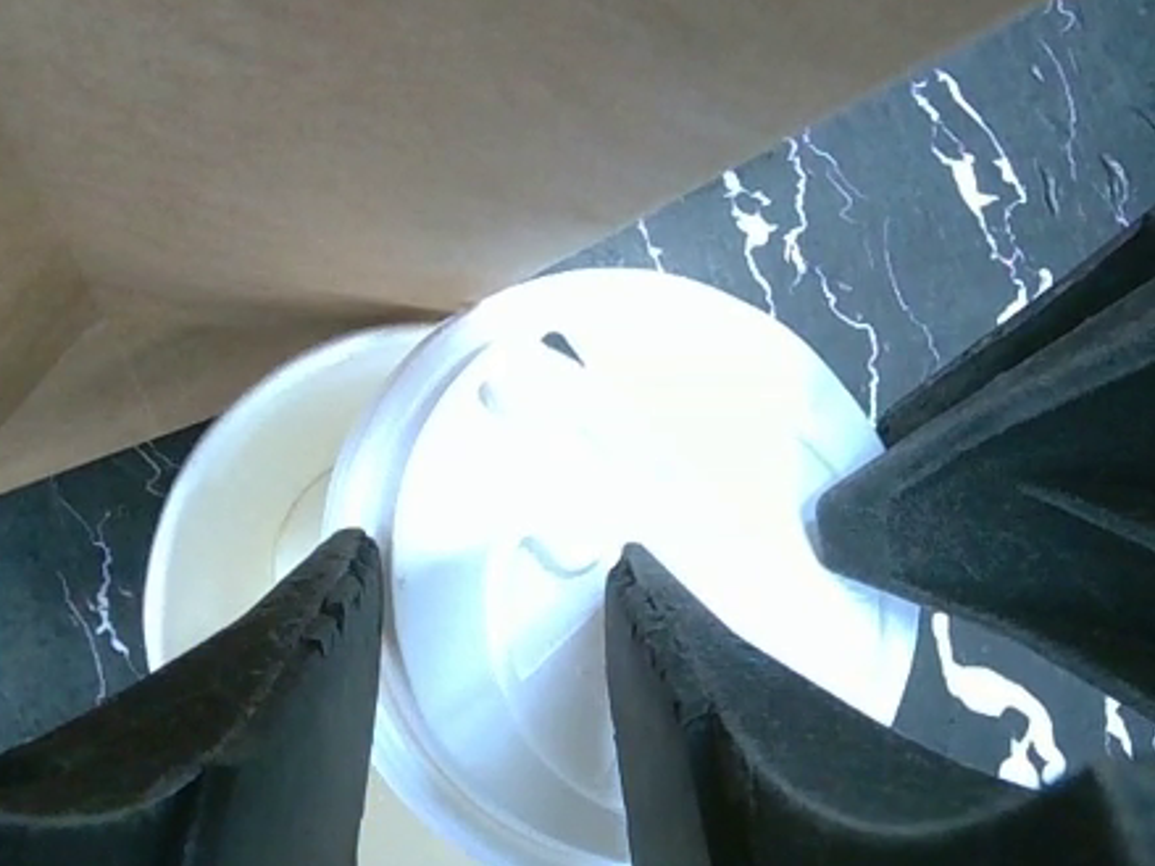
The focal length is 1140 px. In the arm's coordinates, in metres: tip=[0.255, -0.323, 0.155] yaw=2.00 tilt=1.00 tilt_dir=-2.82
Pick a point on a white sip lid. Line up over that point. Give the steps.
White sip lid: at (524, 459)
Where the gripper would land: (490, 564)
Error right in the picture ~ 0.004 m
Error up in the picture ~ 0.014 m
Picture right, in the arm's axes = (cos(yaw), sin(yaw)) = (cos(2.00), sin(2.00)) = (-0.416, 0.909)
Picture up, in the arm's axes = (-sin(yaw), cos(yaw)) = (-0.909, -0.416)
Move = error right * picture right + error up * picture up = 0.004 * (-0.416, 0.909) + 0.014 * (-0.909, -0.416) = (-0.014, -0.002) m
Goal = tip + move = (0.255, -0.323) + (-0.014, -0.002) = (0.241, -0.325) m
Distance to move = sqrt((-0.014)**2 + (-0.002)**2) = 0.014 m
Lined up before the move (within 0.02 m)? 0.014 < 0.02, so yes
